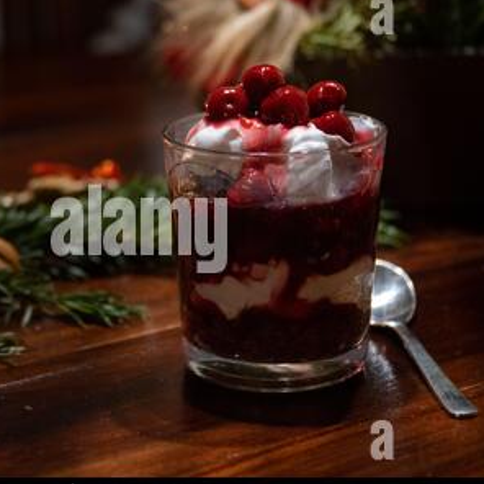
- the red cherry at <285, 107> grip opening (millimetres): 17
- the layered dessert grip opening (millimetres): 74
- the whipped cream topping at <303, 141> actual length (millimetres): 62
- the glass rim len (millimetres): 82
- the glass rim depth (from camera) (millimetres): 638
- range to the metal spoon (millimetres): 730
